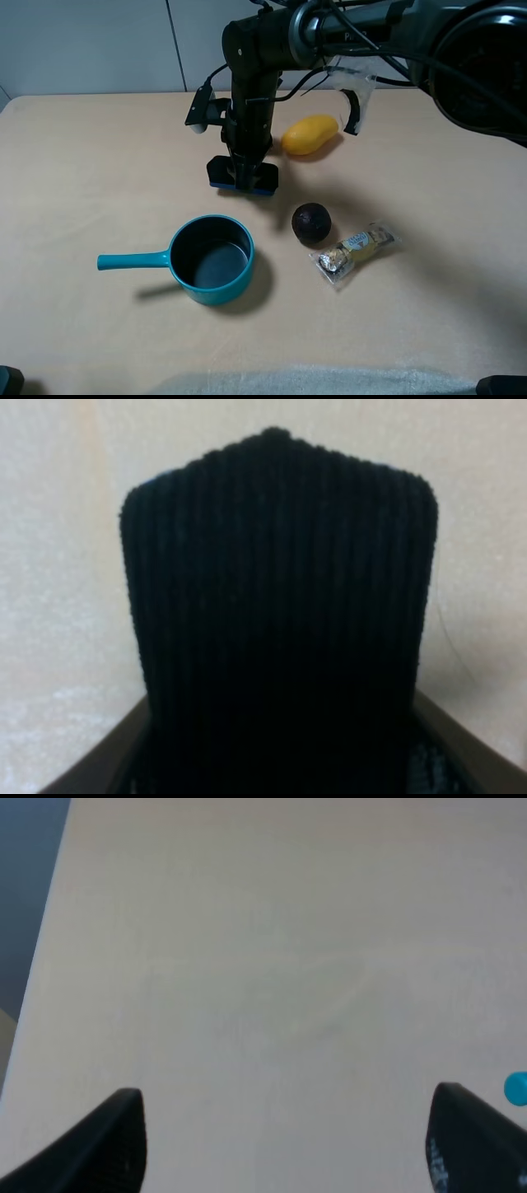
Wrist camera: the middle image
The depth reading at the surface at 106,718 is 139 mm.
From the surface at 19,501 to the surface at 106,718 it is 61 mm.
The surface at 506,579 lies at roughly 132 mm from the camera.
